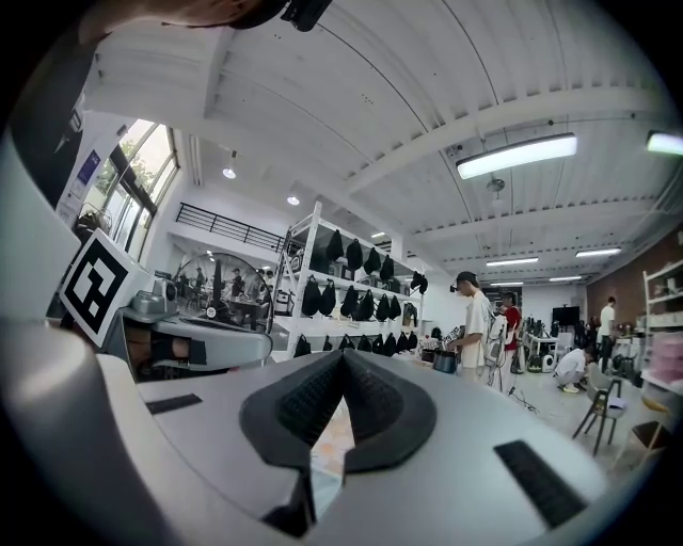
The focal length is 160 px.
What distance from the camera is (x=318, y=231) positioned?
4.512 ft

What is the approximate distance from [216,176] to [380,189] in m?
6.598

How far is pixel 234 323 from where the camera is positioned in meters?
0.919

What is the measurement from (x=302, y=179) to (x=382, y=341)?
2119 mm

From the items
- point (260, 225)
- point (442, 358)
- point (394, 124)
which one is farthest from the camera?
point (260, 225)

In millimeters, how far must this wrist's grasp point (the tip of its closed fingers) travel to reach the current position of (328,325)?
1186

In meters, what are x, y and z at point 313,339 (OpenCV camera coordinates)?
(-0.237, 0.507, 1.126)

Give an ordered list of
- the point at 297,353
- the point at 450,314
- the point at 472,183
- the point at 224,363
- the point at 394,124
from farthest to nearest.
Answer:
the point at 450,314 > the point at 472,183 > the point at 394,124 > the point at 297,353 > the point at 224,363

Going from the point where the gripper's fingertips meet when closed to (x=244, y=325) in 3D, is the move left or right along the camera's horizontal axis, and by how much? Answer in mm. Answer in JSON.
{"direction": "left", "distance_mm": 673}

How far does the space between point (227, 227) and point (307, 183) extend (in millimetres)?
5371

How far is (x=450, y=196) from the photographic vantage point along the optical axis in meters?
2.005

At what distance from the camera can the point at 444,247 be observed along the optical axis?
3.669m

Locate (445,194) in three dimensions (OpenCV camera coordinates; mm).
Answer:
(1463, -1121, 2002)

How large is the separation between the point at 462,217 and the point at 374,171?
1.851 m

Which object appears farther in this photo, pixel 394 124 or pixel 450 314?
pixel 450 314

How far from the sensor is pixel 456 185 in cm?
176.9

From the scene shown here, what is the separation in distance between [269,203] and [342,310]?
21.305 feet

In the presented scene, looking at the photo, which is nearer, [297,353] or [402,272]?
[297,353]

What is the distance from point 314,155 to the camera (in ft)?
5.652

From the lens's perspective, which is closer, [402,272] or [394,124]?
[394,124]

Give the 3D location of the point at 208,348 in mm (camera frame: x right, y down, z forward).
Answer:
(-110, 62, 99)

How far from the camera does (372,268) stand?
1538mm

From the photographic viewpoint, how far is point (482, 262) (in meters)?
3.724

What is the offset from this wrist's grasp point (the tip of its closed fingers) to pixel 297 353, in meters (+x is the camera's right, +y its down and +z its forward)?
(-0.317, 0.503, 0.887)

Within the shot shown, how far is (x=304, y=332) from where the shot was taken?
108.4cm

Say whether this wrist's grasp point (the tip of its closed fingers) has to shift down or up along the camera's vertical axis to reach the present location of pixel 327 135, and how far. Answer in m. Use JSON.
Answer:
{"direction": "up", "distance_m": 1.533}

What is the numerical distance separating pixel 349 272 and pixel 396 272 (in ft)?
3.318
